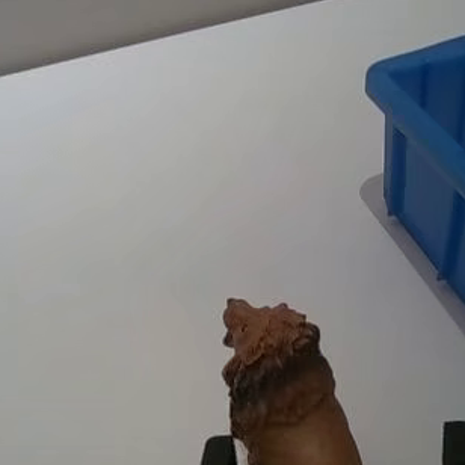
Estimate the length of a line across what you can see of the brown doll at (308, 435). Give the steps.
True span ~ 3.0 cm
Endpoints: (248, 458), (345, 422)
Apparent span = sqrt((345 - 248)**2 + (458 - 422)**2) = 103 px
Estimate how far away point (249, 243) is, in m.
0.272
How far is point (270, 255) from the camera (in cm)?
26.9
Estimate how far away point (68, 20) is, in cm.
38.9
